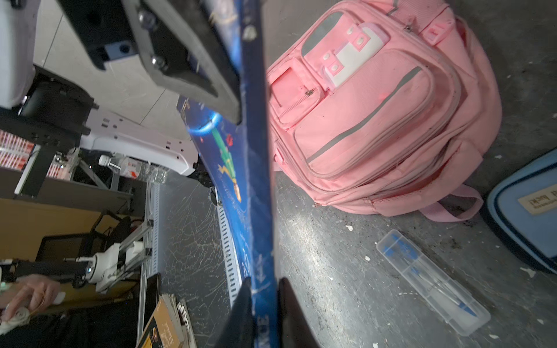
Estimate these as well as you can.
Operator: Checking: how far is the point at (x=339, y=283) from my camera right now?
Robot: 33.7 centimeters
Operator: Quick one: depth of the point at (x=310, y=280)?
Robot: 36.7 centimeters
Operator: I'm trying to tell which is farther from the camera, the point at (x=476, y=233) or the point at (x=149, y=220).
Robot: the point at (x=149, y=220)
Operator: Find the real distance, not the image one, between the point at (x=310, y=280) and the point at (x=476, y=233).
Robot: 25.1 centimeters
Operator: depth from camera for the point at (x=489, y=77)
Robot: 25.3 centimeters
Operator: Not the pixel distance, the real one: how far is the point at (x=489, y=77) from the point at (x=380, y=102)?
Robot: 12.5 centimeters
